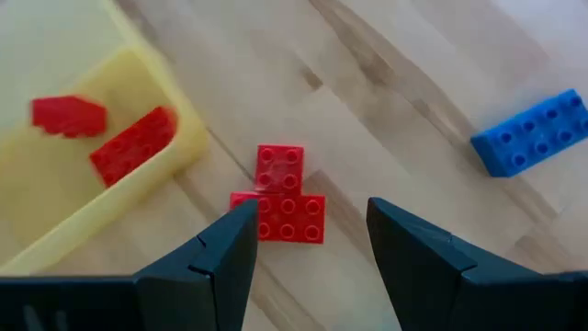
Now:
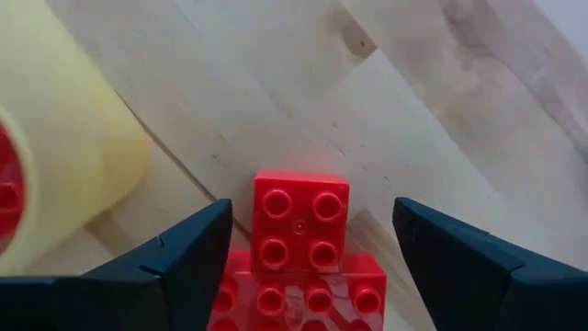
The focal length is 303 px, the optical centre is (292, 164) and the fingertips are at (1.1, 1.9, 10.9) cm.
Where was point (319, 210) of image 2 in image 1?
[288, 158]
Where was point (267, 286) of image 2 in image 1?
[261, 197]
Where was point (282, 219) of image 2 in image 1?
[269, 162]
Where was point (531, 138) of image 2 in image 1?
[414, 129]
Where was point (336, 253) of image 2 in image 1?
[296, 179]
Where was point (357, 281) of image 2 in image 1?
[308, 197]
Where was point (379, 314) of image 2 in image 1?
[320, 217]
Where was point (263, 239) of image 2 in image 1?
[259, 173]
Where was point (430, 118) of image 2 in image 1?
[354, 119]
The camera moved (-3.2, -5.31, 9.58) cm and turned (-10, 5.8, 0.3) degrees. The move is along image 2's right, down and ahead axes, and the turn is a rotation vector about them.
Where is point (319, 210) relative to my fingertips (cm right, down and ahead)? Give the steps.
Same point in image 1: (288, 158)
Lens distortion: small
With the camera's turn undone = (288, 158) rotated by (10, -5.8, -0.3) degrees = (257, 104)
Shift in y = 104 - 210 = -106 px
Pixels from centre = 104 - 164 = -60 px
Depth = (focal length * move down - pixels from centre * move ahead) / shift = (303 * (-5.31) - (-60) * 9.58) / (-106) = (-1608.93 - (-574.8)) / (-106) = -1034.13 / (-106) = 9.8 cm
Right of the camera = (x - centre x) * depth / focal length = (319 - 292) * 9.8 / 303 = 0.9 cm
Down from the camera = (y - centre y) * depth / focal length = (210 - 164) * 9.8 / 303 = 1.5 cm
Offset = (right, down, depth) - fingertips = (0.9, 1.5, 9.8) - (1.1, 1.9, 10.9) = (-0.2, -0.4, -1.1) cm
Would closing now pinch that exact spot? yes
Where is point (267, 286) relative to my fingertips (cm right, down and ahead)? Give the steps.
Same point in image 1: (261, 197)
Lens distortion: small
With the camera's turn undone = (261, 197) rotated by (10, -5.8, -0.3) degrees = (230, 144)
Shift in y = 144 - 286 = -142 px
Pixels from centre = 144 - 164 = -20 px
Depth = (focal length * move down - pixels from centre * move ahead) / shift = (303 * (-5.31) - (-20) * 9.58) / (-142) = (-1608.93 - (-191.6)) / (-142) = -1417.33 / (-142) = 10.0 cm
Right of the camera = (x - centre x) * depth / focal length = (267 - 292) * 10.0 / 303 = -0.8 cm
Down from the camera = (y - centre y) * depth / focal length = (286 - 164) * 10.0 / 303 = 4.0 cm
Offset = (right, down, depth) - fingertips = (-0.8, 4.0, 10.0) - (1.1, 1.9, 10.9) = (-1.9, 2.1, -0.9) cm
Would closing now pinch that exact spot? maybe
